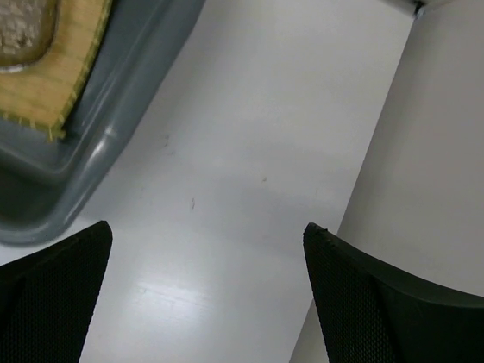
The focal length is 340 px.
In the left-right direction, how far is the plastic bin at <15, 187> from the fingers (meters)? left: 0.222
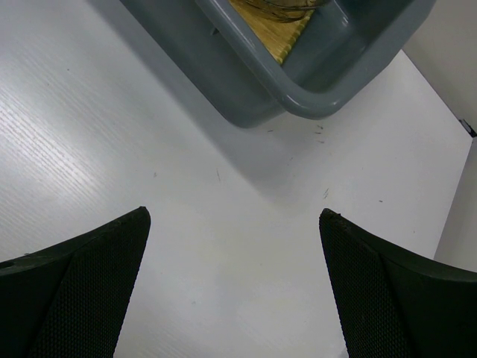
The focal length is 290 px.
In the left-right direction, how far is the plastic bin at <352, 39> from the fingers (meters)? right: 0.170
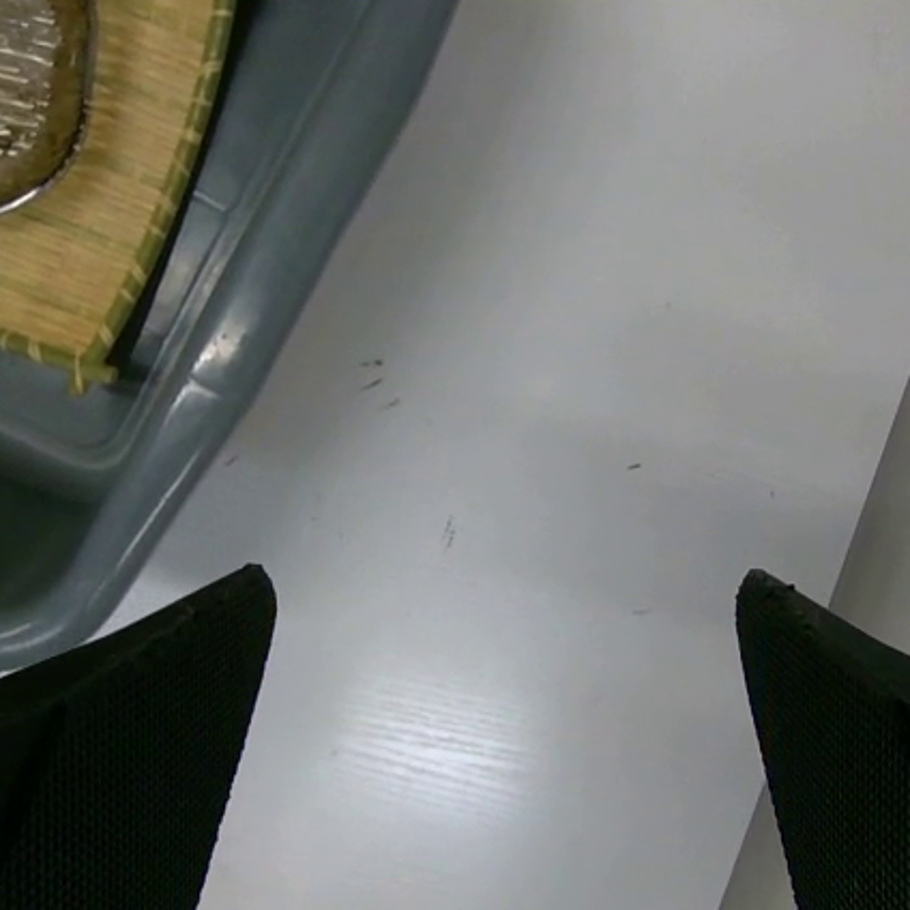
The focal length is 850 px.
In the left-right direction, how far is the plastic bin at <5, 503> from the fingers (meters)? left: 0.236
